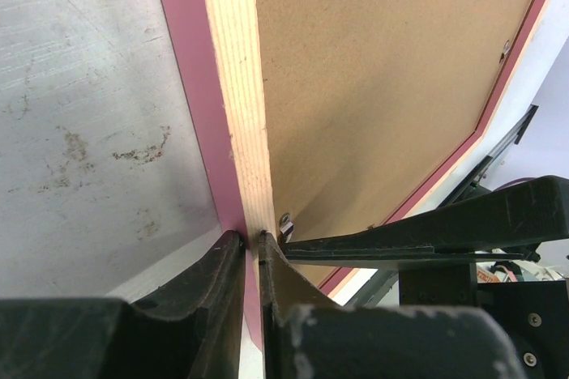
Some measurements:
Operator: For alignment with the brown backing board seen at column 381, row 68, what lateral step should the arm take, in cm? Answer in JSON. Count right as positive.
Robot: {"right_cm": 6.5}
